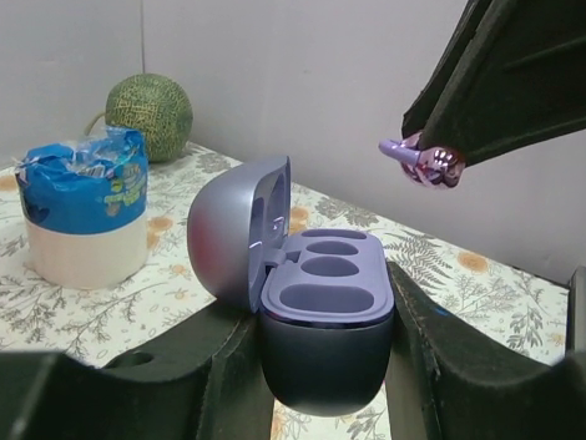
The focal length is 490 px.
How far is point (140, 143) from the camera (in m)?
0.467
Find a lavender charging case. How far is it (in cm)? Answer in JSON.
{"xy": [316, 287], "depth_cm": 10.0}
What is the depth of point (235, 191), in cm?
9.3
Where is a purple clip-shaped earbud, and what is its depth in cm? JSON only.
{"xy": [435, 167], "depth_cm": 13.8}
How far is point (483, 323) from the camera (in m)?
0.540
